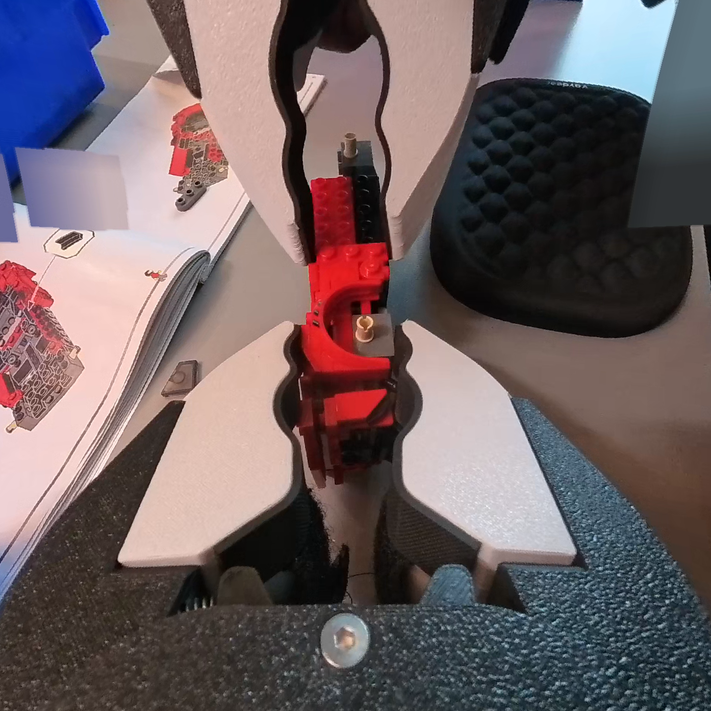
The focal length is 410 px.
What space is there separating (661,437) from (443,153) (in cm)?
15.1

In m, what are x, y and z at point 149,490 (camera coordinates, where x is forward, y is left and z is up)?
(0.073, 0.037, -0.024)

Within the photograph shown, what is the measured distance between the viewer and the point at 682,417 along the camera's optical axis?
0.592ft

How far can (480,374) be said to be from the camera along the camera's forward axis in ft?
0.333

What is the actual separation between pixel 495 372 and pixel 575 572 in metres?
0.136

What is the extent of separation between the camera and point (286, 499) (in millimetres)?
71

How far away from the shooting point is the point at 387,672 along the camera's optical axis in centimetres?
4.7

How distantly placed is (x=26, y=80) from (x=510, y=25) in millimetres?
270

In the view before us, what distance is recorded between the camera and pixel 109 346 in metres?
0.186

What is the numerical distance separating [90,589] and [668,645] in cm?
7.8

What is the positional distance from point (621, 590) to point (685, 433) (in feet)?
0.511

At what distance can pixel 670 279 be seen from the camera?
19.3 centimetres

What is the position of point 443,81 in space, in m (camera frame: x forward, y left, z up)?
(0.105, -0.022, 0.070)

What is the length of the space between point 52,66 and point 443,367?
0.312 metres

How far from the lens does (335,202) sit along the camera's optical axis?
156 mm

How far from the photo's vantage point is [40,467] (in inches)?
6.68

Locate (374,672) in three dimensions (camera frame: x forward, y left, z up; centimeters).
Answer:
(4.7, -0.2, -3.6)

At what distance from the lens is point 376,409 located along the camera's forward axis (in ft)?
0.376
